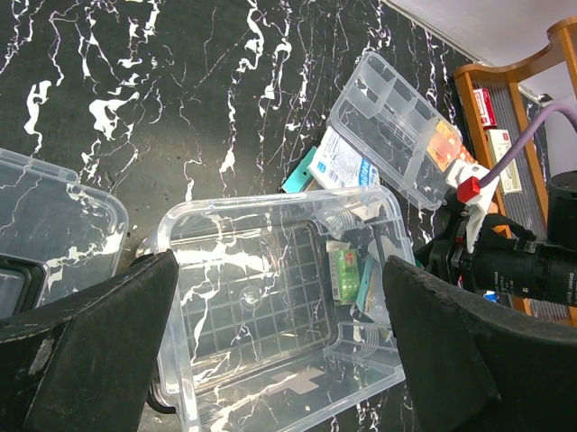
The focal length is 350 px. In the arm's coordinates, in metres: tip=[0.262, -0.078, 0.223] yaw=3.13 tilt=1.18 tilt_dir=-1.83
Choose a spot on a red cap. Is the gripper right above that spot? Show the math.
Red cap: at (470, 188)
Going straight down, the gripper lands at: (164, 285)
Error right in the image ≈ 0.214 m
Error up in the image ≈ 0.081 m
Image right, in the arm's axes = (cos(yaw), sin(yaw)) = (cos(3.13), sin(3.13)) = (-1.000, 0.012)
Image up, in the arm's axes = (-sin(yaw), cos(yaw)) = (-0.012, -1.000)
Move = error right * image right + error up * image up = 0.214 * (-1.000, 0.012) + 0.081 * (-0.012, -1.000) = (-0.215, -0.078) m
New position = tip + move = (0.262, -0.078) + (-0.215, -0.078) = (0.047, -0.156) m
Length of the move = sqrt((-0.215)^2 + (-0.078)^2) = 0.229 m
Lined up (within 0.02 m)? 0.229 >= 0.02, so no
